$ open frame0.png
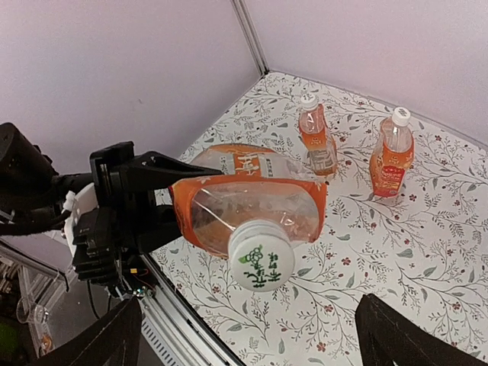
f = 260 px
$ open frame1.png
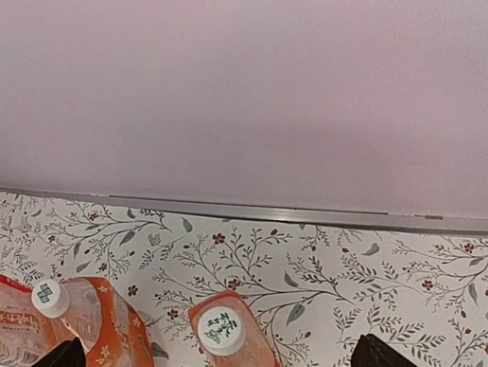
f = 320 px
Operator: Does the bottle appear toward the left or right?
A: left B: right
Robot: A
